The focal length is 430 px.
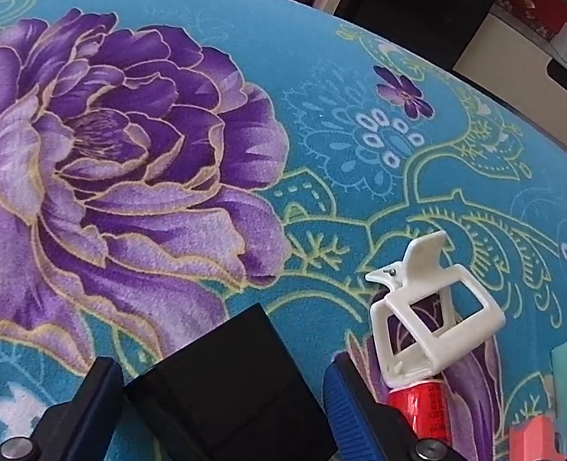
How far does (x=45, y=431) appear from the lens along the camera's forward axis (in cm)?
7.4

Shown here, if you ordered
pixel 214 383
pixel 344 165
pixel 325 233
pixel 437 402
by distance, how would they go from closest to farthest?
pixel 214 383, pixel 437 402, pixel 325 233, pixel 344 165

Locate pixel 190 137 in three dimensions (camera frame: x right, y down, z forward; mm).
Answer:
(-40, -41, 182)

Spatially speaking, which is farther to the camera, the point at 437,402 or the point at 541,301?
the point at 541,301

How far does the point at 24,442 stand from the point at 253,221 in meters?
0.119

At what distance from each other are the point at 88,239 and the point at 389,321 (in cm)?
12.0

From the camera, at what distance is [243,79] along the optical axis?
0.217m

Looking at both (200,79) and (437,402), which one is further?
(200,79)

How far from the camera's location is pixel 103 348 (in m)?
0.119

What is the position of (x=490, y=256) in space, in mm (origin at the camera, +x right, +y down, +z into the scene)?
(115, 12, 215)

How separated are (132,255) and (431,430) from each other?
12.2 centimetres

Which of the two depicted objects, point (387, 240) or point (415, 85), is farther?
point (415, 85)

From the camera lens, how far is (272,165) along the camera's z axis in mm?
188

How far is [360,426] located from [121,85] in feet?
0.586

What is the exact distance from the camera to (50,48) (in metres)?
0.184

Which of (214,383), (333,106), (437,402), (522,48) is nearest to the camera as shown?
(214,383)

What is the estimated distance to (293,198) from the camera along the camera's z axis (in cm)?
18.1

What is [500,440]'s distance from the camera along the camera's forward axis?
0.158 m

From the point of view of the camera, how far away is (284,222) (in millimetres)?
173

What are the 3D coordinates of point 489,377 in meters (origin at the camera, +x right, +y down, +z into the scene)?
(0.099, 0.065, 0.173)

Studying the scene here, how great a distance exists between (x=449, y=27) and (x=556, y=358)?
3.658 ft

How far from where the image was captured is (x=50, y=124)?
15.8cm

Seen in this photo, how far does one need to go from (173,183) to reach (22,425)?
0.107m
